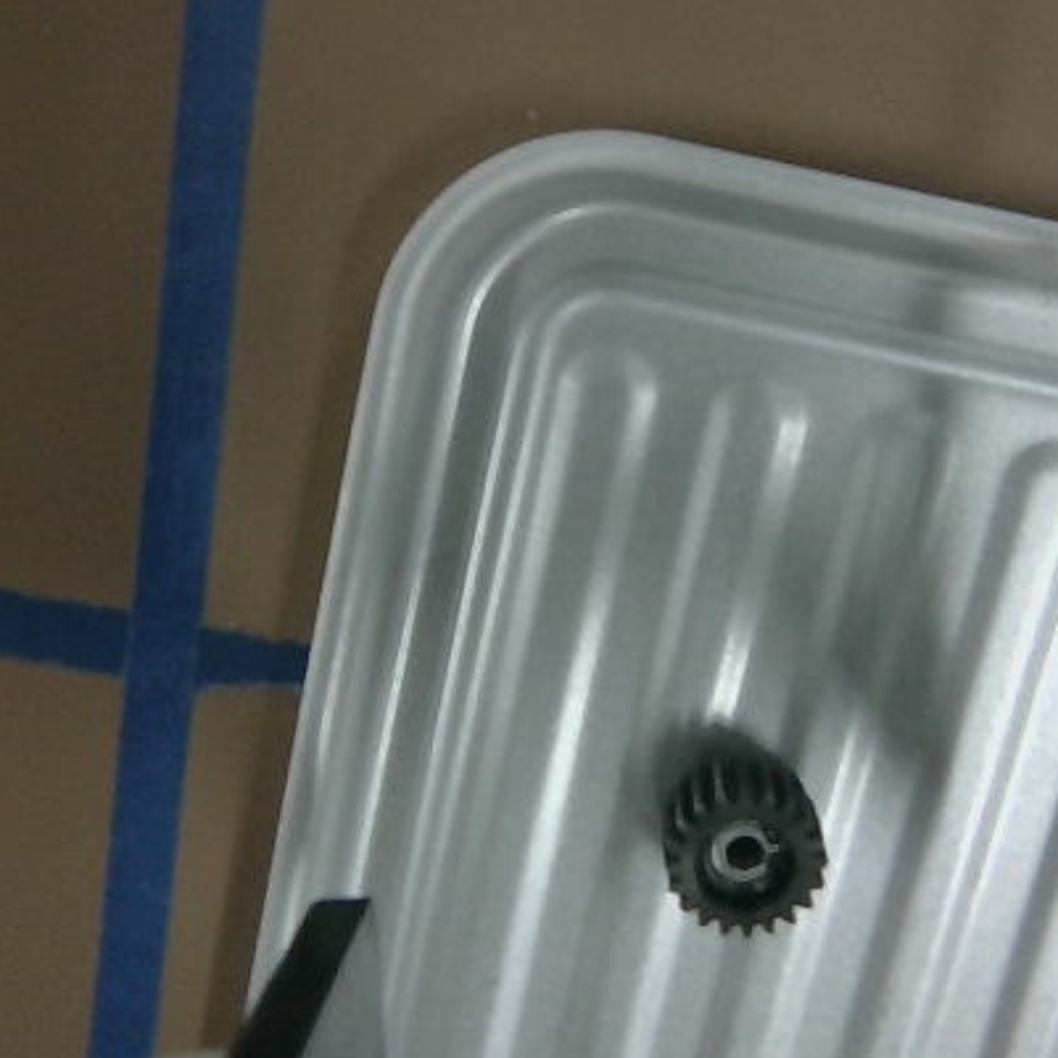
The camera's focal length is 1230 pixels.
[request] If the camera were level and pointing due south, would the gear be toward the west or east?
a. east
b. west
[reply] b
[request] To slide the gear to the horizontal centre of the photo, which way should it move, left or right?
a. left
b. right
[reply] a
